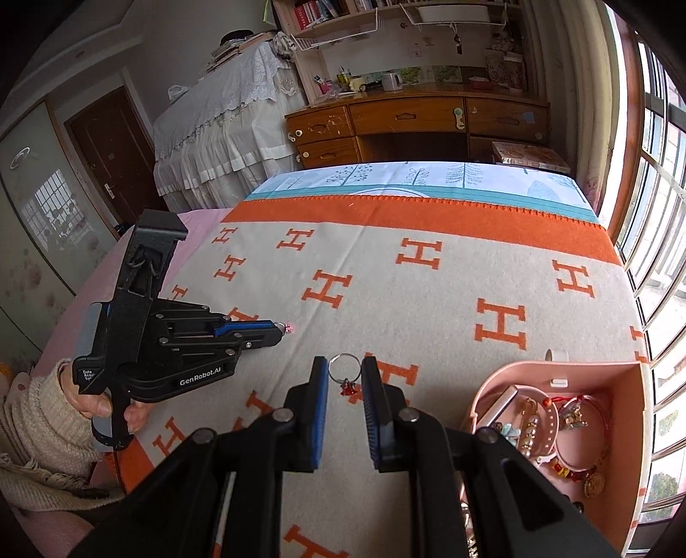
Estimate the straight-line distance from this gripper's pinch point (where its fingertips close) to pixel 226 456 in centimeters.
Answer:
7.8

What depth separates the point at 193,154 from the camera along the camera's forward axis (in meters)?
1.351

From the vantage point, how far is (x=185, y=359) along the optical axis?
0.151m

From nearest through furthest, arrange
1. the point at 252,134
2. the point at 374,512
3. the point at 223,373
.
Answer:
the point at 374,512, the point at 223,373, the point at 252,134

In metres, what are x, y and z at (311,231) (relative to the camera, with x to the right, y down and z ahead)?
(-0.044, -0.090, 0.355)

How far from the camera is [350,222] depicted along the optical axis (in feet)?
1.123

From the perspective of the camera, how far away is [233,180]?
1379 millimetres

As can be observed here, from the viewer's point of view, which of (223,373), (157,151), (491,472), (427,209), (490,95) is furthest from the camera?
(157,151)

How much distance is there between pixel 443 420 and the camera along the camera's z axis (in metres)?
0.157

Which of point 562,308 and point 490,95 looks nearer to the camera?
point 562,308

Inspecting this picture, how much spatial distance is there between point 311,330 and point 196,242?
726 millimetres

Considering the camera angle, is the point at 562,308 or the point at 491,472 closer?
the point at 491,472

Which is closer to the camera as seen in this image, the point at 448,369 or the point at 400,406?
the point at 400,406

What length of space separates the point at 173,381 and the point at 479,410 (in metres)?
0.189

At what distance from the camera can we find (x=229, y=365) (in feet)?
0.552

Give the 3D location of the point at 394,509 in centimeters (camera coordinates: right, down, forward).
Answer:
(3.2, 13.7, 12.5)

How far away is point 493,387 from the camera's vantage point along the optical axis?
131mm

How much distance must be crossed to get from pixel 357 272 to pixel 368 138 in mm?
1073

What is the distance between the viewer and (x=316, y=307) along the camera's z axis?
0.846ft

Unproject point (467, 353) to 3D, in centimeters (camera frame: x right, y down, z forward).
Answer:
(9.6, 4.5, 18.4)

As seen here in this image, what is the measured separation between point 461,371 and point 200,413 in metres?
0.235

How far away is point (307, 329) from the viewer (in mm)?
243

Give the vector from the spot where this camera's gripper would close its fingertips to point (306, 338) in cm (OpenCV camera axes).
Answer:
(-3.5, 0.2, 10.7)

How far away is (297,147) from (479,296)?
1275 mm

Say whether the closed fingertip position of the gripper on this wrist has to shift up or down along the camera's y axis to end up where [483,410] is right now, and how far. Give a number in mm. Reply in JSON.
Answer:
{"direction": "down", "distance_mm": 35}

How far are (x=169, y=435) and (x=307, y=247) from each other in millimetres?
279

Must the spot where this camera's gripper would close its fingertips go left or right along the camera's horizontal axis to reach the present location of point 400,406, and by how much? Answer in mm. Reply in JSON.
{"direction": "right", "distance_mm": 19}
